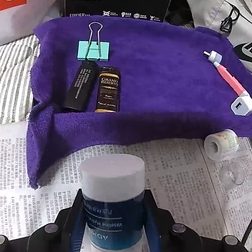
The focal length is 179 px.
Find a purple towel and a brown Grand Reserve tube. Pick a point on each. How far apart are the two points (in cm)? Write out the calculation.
Purple towel: pixel (160, 86), depth ~ 21.4 cm
Brown Grand Reserve tube: pixel (109, 88), depth ~ 18.6 cm
Difference across the image ~ 6.6 cm
Depth difference = 21.4 - 18.6 = 2.8 cm
Distance = sqrt(difference across the image**2 + depth difference**2) = sqrt(6.6**2 + 2.8**2) = 7.2 cm
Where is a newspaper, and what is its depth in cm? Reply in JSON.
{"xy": [1, 178], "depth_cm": 14.2}
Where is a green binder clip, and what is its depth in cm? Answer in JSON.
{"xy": [93, 48], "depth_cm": 21.4}
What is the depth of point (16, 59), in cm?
22.0
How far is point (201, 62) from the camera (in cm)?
26.3
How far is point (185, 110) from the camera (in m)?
0.202
